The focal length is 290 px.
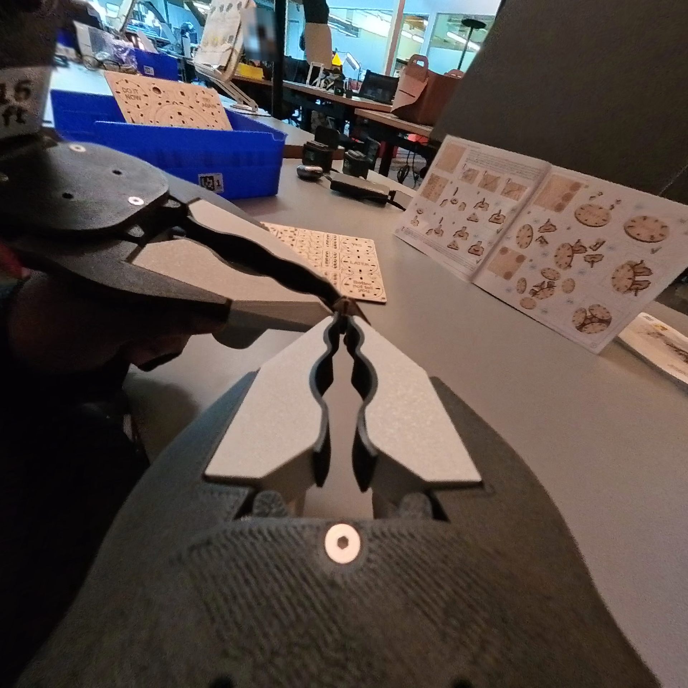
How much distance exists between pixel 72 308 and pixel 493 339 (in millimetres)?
367

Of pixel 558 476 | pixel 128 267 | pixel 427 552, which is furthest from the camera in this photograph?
pixel 558 476

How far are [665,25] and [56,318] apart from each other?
62.7cm

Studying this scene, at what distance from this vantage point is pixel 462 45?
4853mm

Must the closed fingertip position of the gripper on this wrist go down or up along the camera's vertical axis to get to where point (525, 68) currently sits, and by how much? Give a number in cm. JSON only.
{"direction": "up", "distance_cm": 37.4}

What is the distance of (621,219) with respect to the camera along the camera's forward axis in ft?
1.088

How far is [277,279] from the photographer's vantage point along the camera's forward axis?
0.527ft

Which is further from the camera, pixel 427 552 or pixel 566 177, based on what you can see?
pixel 566 177

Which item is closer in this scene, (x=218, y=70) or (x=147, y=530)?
(x=147, y=530)

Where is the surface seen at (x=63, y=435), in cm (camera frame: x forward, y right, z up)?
(17.4, -16.8, -5.5)

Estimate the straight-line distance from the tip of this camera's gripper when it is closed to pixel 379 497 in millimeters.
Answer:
117

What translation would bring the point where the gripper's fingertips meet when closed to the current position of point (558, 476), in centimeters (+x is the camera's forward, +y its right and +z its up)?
(6.8, 16.4, -11.5)

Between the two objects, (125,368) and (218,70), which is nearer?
(125,368)

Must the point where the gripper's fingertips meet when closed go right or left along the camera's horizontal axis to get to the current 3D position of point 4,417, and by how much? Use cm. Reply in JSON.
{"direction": "left", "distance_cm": 18.8}

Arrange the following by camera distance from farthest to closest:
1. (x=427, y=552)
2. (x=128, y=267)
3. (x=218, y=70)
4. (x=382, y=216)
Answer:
(x=218, y=70)
(x=382, y=216)
(x=128, y=267)
(x=427, y=552)

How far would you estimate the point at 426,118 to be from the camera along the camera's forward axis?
1.992 m

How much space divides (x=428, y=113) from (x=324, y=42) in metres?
1.059

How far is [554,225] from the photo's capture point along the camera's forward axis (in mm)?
371

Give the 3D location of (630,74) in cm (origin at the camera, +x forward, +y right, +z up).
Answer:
(33.7, 33.4, 31.4)

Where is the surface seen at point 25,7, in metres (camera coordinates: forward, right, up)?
(0.089, -0.098, 0.104)

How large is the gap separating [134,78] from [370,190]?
0.450 meters

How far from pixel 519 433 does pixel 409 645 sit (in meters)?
0.251

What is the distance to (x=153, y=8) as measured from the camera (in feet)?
12.379

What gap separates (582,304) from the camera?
14.17 inches

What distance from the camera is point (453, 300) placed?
0.391 meters

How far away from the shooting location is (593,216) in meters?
0.347

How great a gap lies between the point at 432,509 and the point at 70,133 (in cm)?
70.8
